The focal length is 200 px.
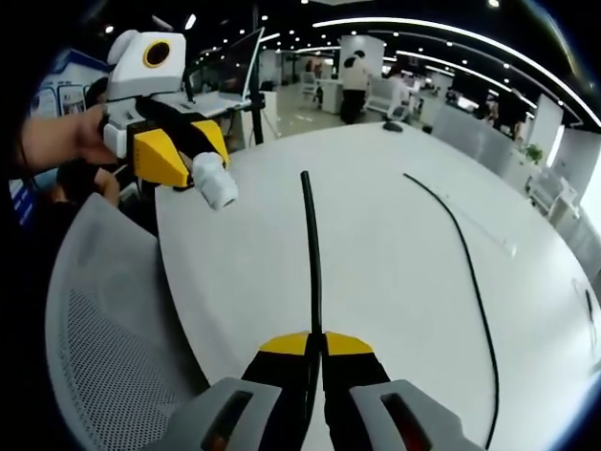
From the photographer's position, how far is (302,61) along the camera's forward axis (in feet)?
13.510

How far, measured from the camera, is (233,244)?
0.312 m

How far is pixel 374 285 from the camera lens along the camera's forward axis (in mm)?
257

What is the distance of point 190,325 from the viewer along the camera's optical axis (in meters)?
0.211

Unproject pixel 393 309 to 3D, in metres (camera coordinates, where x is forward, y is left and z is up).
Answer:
(0.228, -0.121, -0.109)

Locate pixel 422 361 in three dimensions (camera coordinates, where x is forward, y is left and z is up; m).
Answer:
(0.171, -0.148, -0.165)

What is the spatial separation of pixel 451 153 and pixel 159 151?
1.007 m

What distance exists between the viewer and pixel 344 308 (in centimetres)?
23.5

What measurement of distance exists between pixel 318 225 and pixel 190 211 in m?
0.262

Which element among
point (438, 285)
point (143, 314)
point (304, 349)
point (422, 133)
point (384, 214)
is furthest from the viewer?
point (422, 133)

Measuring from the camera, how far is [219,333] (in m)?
0.208

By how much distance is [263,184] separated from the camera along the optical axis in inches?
17.14

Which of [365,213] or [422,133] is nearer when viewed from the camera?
[365,213]

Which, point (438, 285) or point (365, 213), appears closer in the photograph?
point (438, 285)

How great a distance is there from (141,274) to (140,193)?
0.879 m

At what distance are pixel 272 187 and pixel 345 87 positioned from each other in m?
3.413

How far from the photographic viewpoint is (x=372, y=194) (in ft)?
1.343

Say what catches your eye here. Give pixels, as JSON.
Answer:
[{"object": "cable", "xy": [313, 247]}]
